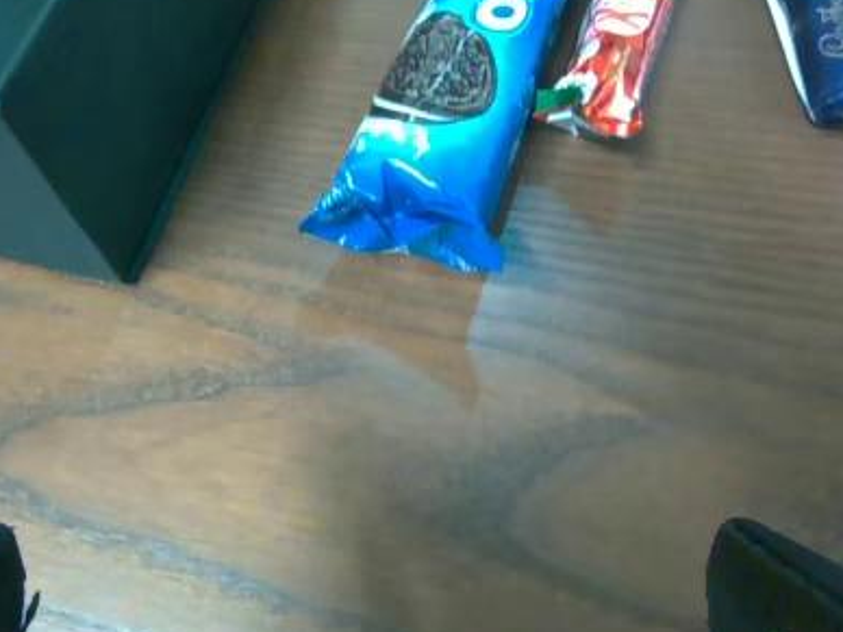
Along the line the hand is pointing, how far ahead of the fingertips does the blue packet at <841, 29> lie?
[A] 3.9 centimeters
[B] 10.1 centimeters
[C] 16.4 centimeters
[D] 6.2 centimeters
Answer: [C]
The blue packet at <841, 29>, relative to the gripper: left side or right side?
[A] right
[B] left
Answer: [A]
